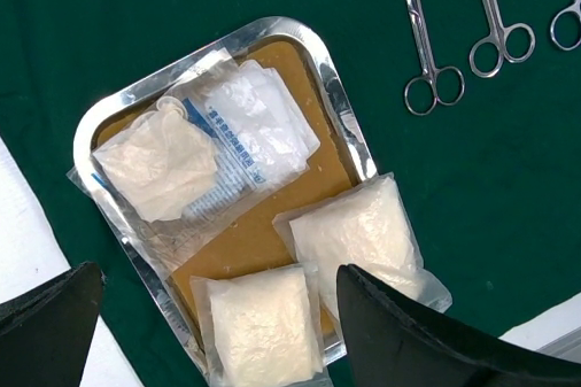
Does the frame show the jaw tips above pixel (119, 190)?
no
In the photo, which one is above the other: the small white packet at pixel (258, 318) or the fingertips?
the fingertips
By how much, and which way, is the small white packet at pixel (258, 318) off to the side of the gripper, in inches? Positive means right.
+0.8
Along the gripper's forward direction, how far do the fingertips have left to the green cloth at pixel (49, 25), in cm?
19.7
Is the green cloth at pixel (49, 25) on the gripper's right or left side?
left
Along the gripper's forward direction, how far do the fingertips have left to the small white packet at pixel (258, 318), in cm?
7.6
